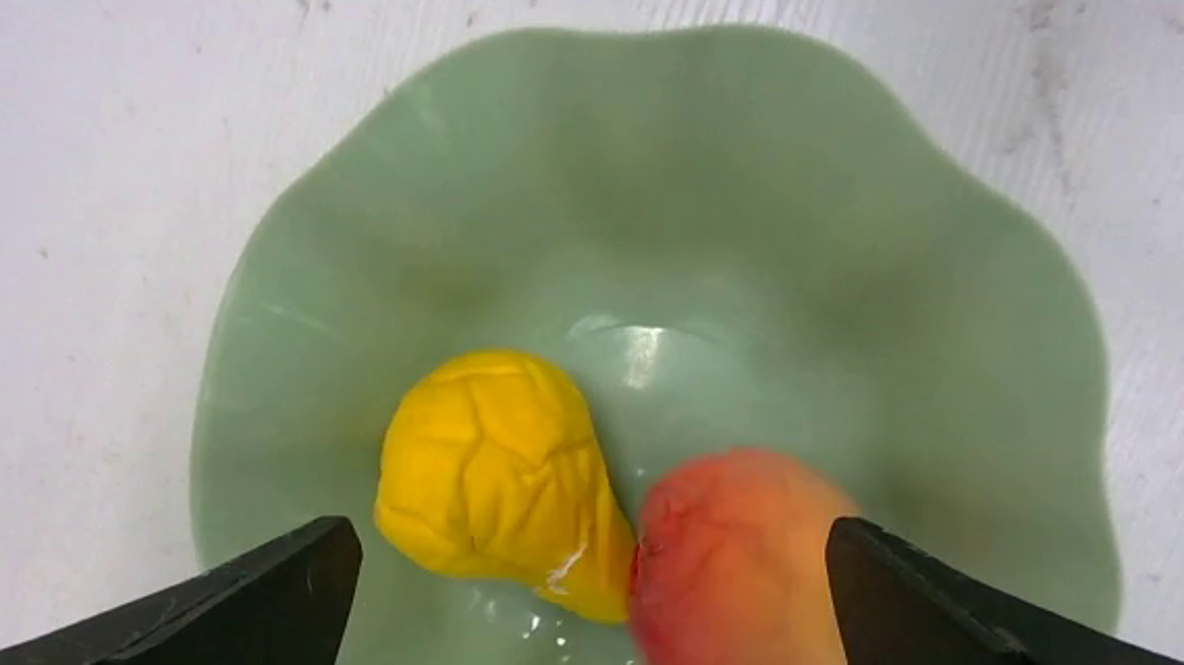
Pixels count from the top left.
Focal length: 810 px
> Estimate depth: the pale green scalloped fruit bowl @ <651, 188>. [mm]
Estimated at 213 mm.
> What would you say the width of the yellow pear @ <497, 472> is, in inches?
Just about 2.6 in.
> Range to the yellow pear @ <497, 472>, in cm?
Roughly 19.9 cm.
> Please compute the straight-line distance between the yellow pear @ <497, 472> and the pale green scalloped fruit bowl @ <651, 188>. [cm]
Roughly 8.5 cm in a straight line.
